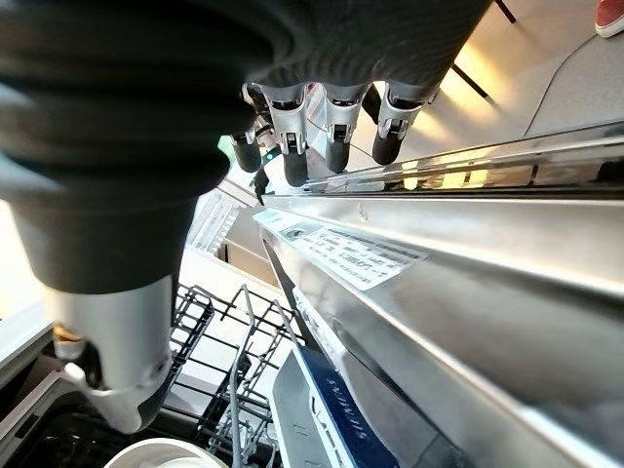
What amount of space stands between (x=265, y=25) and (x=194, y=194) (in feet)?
0.111

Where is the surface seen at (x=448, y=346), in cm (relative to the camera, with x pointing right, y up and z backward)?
(3.5, -2.3, -7.4)

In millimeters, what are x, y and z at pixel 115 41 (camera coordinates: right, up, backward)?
(-26, 30, -44)

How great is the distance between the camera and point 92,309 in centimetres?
6.2

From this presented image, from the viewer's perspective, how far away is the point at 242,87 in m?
0.063

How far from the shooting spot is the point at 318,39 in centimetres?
6.2

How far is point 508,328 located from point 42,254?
0.097m

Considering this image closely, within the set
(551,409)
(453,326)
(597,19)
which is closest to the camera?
(551,409)

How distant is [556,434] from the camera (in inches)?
2.00

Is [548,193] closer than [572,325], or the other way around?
[572,325]

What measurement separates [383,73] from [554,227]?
0.060 metres

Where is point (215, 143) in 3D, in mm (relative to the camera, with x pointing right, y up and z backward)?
(-17, 22, -64)

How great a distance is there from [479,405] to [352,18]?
82 millimetres

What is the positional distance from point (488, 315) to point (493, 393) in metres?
0.019

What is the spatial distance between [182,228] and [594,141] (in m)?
0.120

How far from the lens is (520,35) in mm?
1114

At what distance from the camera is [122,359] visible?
0.236 ft

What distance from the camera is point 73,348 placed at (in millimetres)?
69

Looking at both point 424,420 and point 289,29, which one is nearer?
point 289,29

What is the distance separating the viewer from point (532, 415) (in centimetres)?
5.5

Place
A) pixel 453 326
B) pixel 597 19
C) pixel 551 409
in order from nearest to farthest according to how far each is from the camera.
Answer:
pixel 551 409 → pixel 453 326 → pixel 597 19

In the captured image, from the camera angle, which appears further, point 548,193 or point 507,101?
point 507,101

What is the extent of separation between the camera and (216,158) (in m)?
0.066
